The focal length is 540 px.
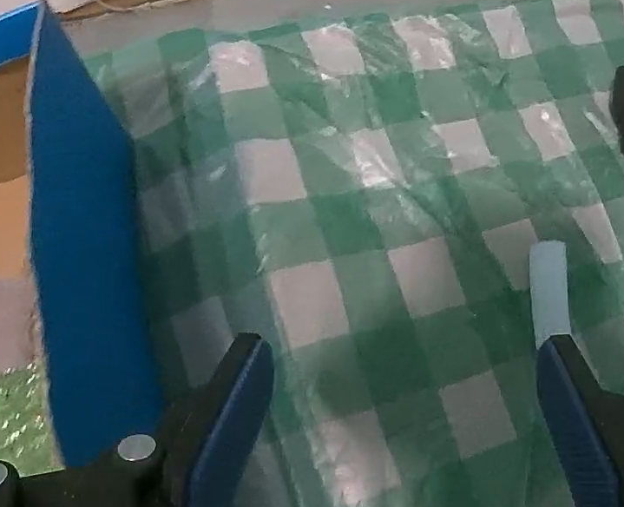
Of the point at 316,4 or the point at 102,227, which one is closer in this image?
the point at 102,227

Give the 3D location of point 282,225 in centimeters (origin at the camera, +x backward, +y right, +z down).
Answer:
(-24.9, -1.4, -1.3)

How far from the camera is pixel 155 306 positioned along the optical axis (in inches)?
9.89

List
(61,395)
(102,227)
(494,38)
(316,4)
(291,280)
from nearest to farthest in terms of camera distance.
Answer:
(61,395) < (102,227) < (291,280) < (494,38) < (316,4)

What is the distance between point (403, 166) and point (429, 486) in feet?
0.522

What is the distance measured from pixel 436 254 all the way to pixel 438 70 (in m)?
0.111

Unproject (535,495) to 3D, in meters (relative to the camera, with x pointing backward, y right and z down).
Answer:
(-0.214, 0.098, 0.115)

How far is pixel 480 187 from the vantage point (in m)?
0.271

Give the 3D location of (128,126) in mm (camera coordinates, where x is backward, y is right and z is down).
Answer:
(-287, -107, -70)

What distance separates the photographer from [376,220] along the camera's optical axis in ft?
0.850

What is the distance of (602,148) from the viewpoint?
0.919 ft

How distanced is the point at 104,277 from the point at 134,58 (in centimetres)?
15.7

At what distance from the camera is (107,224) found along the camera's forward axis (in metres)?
0.222

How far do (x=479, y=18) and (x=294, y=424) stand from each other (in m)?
0.251

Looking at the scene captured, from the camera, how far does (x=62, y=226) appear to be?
170 millimetres

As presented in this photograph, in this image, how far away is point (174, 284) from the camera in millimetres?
252

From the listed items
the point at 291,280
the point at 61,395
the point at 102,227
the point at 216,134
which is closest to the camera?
the point at 61,395

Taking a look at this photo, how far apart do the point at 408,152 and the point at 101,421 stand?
19.8 centimetres

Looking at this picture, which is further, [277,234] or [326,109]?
[326,109]

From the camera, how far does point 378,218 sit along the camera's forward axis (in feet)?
0.852

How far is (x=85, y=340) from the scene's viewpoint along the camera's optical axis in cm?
16.5

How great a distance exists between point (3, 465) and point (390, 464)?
0.174 m

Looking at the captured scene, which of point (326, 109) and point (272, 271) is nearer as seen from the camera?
point (272, 271)
